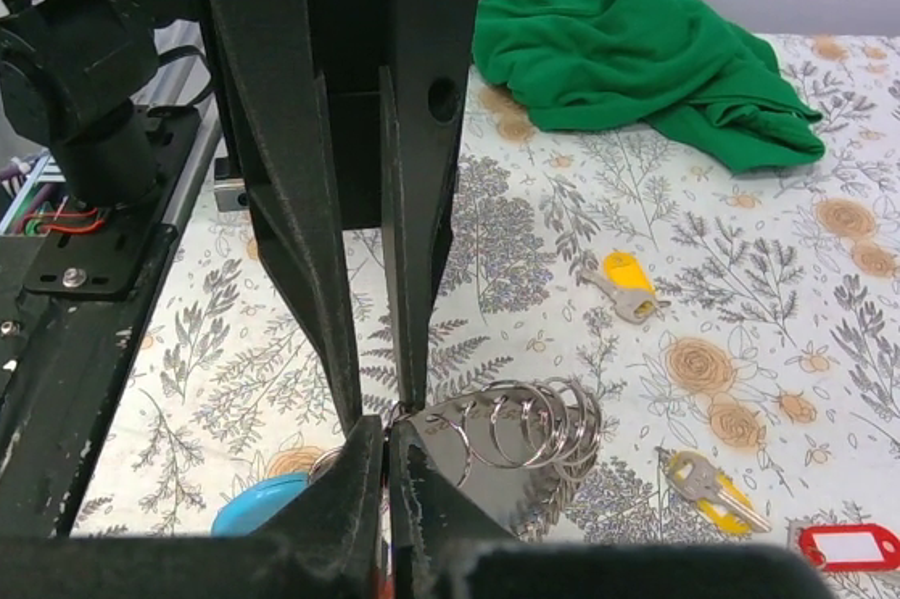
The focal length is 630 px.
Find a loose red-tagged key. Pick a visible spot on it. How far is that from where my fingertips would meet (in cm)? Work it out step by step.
Where the fingertips would meet: pixel (387, 435), depth ≈ 14.9 cm
Loose red-tagged key: pixel (844, 543), depth ≈ 30.2 cm
Forward = object depth - fingertip depth = 30.2 - 14.9 = 15.3 cm
Right of the fingertips ≈ 22.1 cm
Down from the fingertips ≈ 7.2 cm
Straight-line distance = √(forward² + right² + down²) = √(15.3² + 22.1² + 7.2²) = 27.8 cm
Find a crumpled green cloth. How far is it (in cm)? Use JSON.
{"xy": [627, 52], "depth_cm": 46.8}
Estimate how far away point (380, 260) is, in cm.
41.9
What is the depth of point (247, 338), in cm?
38.5
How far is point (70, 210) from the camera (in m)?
0.433
